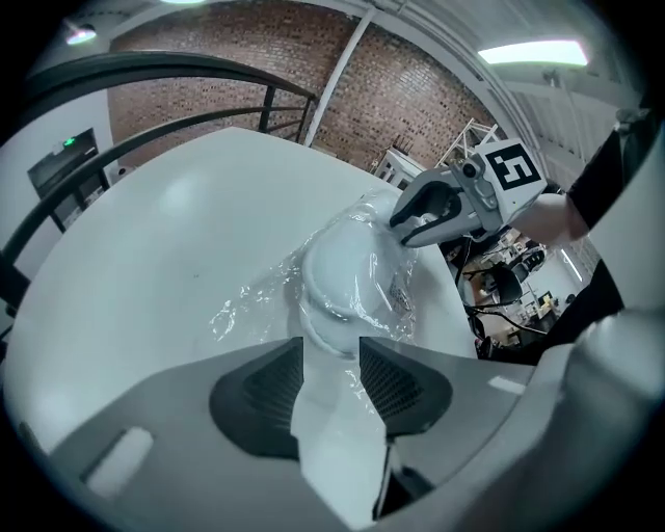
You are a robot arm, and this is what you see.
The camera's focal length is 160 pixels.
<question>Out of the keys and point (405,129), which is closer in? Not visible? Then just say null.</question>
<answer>null</answer>
<question>Is there a plastic bag in this image? True or false?</question>
<answer>true</answer>
<question>Distance of point (362,123) from the lens, in centimeters?</question>
<answer>180.9</answer>
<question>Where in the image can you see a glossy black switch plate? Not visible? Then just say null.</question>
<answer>null</answer>
